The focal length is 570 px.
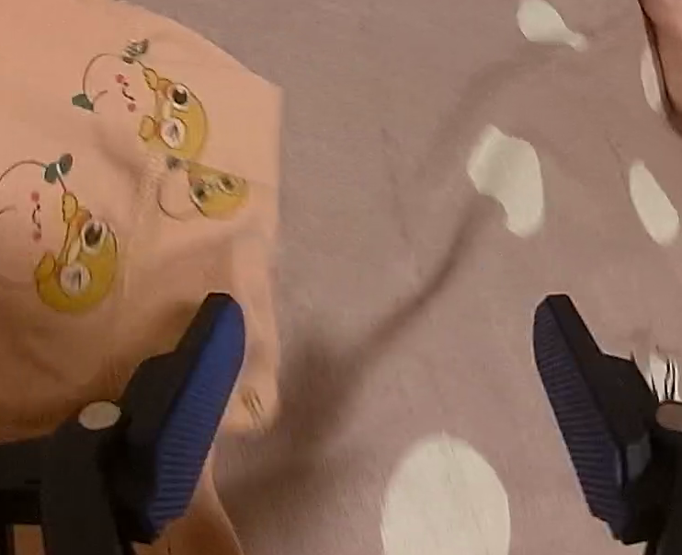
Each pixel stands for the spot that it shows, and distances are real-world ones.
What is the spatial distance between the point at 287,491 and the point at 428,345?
0.081 m

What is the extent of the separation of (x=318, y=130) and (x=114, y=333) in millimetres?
119

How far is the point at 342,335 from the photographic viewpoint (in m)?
0.193

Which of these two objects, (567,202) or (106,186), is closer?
(106,186)

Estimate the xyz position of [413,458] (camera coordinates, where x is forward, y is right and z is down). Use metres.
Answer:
(0.192, 0.024, 0.065)

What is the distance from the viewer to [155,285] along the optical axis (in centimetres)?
14.8

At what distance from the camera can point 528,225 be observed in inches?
10.84

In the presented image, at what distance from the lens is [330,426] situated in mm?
179

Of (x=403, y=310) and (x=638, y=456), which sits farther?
(x=403, y=310)

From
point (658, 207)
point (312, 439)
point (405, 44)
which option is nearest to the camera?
point (312, 439)

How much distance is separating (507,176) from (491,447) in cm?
13.9

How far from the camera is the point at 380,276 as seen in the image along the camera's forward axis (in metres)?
0.211

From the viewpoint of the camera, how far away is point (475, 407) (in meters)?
0.216

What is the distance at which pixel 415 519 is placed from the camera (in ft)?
0.604

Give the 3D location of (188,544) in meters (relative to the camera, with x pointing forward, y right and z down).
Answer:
(0.134, -0.041, 0.072)

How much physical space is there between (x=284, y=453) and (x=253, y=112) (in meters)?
0.119

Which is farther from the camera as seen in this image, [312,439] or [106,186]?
[312,439]

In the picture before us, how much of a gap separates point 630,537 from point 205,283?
128 millimetres

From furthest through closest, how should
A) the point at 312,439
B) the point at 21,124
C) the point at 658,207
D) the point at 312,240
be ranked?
the point at 658,207, the point at 312,240, the point at 312,439, the point at 21,124

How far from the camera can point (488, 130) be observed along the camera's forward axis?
280 millimetres

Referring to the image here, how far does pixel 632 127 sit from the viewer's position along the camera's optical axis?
1.306 ft

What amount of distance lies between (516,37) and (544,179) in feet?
0.342

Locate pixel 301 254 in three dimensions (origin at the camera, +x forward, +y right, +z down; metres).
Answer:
(0.195, -0.014, -0.008)
